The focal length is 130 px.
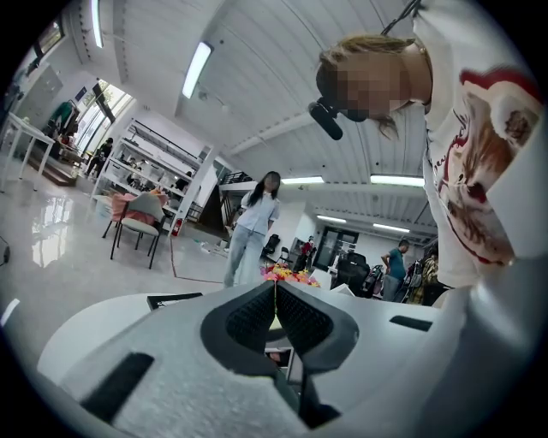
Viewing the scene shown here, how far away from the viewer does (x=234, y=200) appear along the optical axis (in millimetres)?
7139

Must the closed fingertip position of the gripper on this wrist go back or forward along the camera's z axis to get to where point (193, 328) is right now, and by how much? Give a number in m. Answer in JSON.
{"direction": "back", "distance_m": 0.047}

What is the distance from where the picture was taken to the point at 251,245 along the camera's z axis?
137.5 centimetres

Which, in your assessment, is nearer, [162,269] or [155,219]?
[162,269]

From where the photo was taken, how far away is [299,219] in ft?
16.60

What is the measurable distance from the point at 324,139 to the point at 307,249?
379.4cm

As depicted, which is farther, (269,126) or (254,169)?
(254,169)

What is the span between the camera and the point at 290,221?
5.26 meters

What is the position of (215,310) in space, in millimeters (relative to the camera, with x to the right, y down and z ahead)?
(-43, 67, 77)

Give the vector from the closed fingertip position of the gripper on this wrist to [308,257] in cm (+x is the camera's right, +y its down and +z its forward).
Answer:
(130.5, 143.2, 461.3)

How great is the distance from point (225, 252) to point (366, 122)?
13.862ft

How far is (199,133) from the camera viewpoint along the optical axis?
9.639 ft

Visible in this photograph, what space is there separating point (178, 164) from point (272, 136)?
633.8 cm

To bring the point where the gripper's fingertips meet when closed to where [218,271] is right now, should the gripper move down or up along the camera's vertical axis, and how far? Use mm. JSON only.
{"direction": "down", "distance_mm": 891}

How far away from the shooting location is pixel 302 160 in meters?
2.97

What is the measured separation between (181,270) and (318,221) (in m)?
5.45

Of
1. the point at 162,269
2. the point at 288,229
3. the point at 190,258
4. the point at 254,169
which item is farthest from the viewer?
the point at 288,229

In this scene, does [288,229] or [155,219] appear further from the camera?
[288,229]

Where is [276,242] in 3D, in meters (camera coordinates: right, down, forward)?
(0.078, 1.017, 5.330)

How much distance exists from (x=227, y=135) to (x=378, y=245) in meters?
6.86

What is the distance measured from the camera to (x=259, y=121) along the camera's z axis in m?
2.26

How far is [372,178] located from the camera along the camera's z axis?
1.92 meters

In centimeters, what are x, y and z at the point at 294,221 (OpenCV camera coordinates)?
(80.5, 11.5, 518.1)

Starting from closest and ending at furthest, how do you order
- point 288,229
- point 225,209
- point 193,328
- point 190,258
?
point 193,328 → point 190,258 → point 288,229 → point 225,209

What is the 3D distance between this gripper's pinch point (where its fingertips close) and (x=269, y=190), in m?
1.42

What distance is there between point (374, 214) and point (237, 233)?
4.63m

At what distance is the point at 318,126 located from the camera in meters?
1.89
